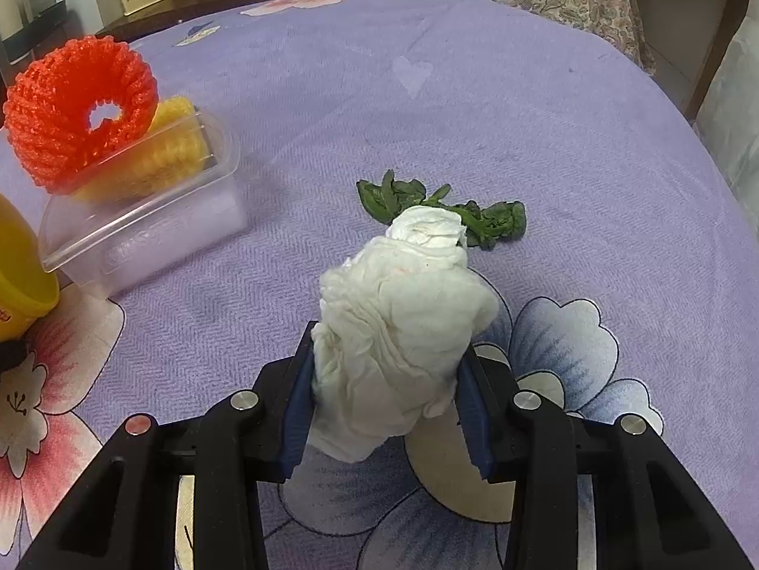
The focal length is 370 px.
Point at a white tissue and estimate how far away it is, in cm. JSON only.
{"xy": [403, 309], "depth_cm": 9.6}
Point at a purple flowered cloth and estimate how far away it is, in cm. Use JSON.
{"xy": [639, 298], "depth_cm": 13.3}
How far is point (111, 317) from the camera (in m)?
0.127
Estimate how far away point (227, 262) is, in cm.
14.7
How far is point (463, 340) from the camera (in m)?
0.094
